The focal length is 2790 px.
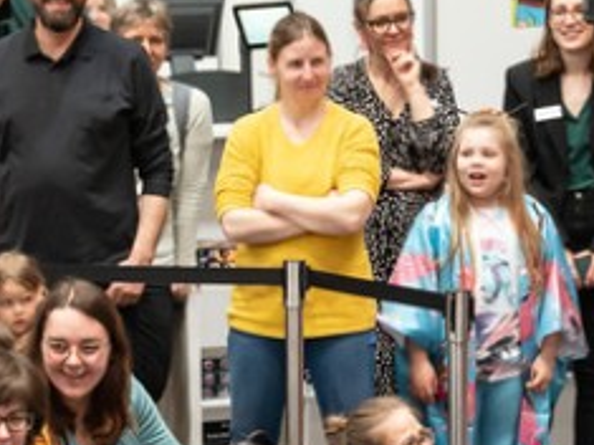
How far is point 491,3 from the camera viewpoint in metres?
8.90

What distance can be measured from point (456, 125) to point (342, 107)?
0.33 metres

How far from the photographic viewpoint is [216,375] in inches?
313

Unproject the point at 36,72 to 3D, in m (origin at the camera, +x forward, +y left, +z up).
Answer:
(6.18, 0.58, 0.33)

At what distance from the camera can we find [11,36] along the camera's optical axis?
6.23 meters

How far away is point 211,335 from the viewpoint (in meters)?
8.27

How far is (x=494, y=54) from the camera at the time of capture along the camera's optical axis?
894 centimetres

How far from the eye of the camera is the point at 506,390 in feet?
21.4

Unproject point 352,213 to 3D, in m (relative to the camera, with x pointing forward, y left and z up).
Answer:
(6.33, -0.12, 0.02)

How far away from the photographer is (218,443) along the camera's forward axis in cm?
767

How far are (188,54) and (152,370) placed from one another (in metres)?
2.46

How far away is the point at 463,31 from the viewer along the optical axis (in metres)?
8.90

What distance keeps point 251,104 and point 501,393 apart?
8.03 feet

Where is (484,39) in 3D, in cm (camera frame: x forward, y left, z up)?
(893, -59, 58)

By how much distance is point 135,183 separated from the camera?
6.36 m
